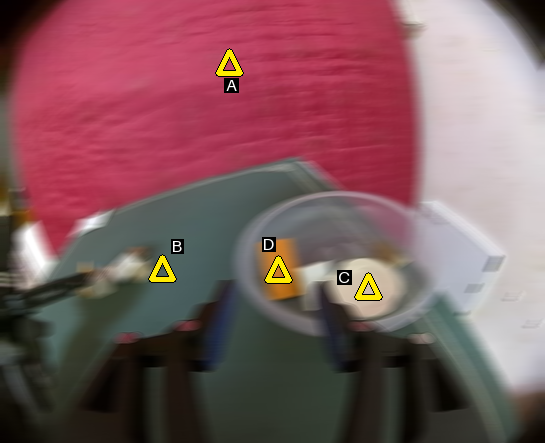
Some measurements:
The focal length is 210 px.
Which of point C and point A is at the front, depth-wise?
point C

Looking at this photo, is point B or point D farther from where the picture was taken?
point B

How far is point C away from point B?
26.8 cm

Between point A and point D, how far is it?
55.8 cm

